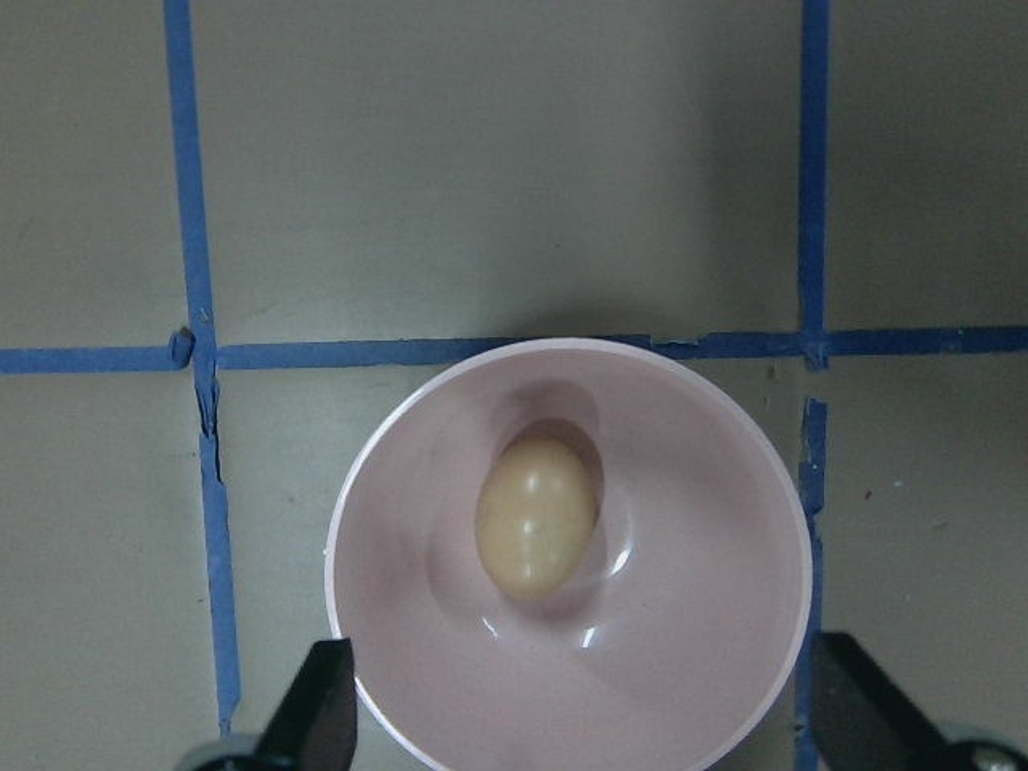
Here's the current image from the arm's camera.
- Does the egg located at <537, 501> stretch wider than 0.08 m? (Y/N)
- N.
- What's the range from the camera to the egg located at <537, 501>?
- Approx. 0.257 m.
